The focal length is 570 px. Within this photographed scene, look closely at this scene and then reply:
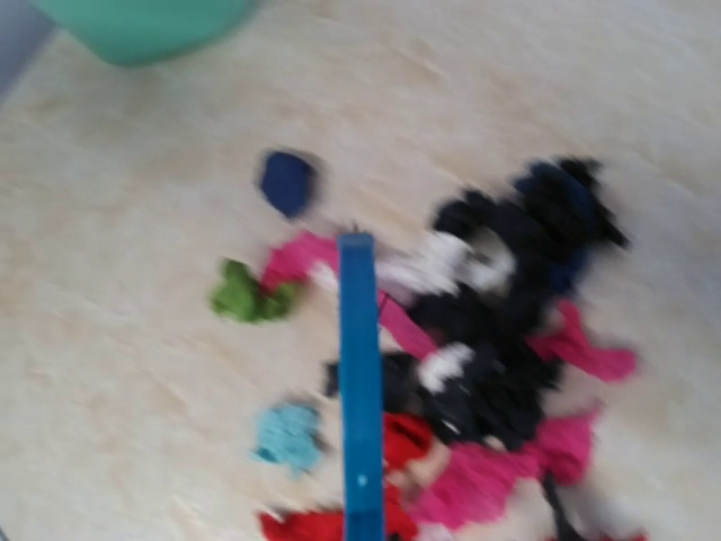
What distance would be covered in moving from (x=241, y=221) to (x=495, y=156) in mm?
187

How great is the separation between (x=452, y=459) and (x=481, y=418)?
41 millimetres

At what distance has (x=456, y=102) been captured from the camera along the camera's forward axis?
1.300 ft

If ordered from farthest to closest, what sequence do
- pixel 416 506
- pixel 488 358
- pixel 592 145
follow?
1. pixel 592 145
2. pixel 416 506
3. pixel 488 358

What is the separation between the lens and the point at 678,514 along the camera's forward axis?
10.50 inches

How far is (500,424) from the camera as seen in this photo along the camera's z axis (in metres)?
0.28

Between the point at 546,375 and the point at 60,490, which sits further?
the point at 60,490

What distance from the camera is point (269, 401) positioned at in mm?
364

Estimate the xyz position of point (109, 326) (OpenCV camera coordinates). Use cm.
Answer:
(-19.1, 4.3, 42.7)

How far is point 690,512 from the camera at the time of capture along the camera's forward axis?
265mm

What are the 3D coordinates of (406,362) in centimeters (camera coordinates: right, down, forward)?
(3.0, 5.4, 33.5)

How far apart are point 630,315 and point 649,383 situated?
0.04 meters

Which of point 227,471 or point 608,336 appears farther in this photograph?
point 227,471

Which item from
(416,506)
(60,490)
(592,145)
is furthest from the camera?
(60,490)

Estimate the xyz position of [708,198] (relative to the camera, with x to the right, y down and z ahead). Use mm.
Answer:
(216, -44, 317)

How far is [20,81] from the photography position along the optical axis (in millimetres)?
598

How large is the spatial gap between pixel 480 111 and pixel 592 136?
79mm

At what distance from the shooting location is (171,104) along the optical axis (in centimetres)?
49.0

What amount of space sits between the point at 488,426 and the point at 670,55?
0.28 meters

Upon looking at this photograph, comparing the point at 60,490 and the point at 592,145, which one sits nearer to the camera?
the point at 592,145

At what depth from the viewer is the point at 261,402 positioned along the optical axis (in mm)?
365

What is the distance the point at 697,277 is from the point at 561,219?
9.0 cm

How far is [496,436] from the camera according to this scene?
293 millimetres
